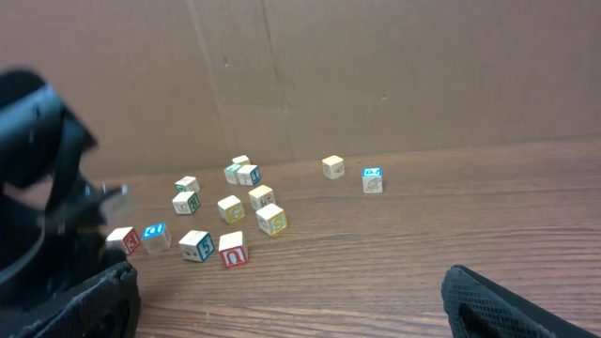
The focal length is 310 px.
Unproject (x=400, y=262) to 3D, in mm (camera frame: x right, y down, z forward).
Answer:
(116, 106, 342)

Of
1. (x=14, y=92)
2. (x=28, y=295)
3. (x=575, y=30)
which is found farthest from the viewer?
(x=575, y=30)

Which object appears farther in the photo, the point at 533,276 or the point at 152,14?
the point at 152,14

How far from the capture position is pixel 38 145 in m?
0.197

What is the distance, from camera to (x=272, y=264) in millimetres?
378

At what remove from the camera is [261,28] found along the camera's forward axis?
1.820ft

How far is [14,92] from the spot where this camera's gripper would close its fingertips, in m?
0.215

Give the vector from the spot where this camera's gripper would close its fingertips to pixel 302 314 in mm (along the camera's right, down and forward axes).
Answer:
(5, 112, 209)

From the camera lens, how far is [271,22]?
1.792ft

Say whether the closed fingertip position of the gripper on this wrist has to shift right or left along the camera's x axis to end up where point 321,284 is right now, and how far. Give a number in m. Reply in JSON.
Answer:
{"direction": "right", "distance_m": 0.026}

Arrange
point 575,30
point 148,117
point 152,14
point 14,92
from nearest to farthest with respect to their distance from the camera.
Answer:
1. point 14,92
2. point 575,30
3. point 152,14
4. point 148,117

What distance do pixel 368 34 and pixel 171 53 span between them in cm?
38.7

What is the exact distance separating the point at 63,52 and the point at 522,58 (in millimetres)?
905

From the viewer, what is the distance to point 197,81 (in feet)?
2.059

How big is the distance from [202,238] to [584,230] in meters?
0.450

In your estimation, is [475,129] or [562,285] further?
[475,129]

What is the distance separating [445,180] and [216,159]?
482mm

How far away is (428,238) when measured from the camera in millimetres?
368

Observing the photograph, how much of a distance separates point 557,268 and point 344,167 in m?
0.329

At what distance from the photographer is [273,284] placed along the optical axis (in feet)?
1.137

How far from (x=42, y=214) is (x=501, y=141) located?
2.203 feet

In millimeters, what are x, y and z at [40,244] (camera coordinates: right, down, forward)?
(-197, 59, 232)

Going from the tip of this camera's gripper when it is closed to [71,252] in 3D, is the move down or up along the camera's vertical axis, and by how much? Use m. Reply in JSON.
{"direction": "down", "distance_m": 0.032}

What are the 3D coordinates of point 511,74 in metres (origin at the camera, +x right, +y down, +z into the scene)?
(0.360, -0.157, 0.509)

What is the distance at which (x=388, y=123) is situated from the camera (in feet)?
1.929

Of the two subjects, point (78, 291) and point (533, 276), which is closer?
point (78, 291)

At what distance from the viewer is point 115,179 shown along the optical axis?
0.757m
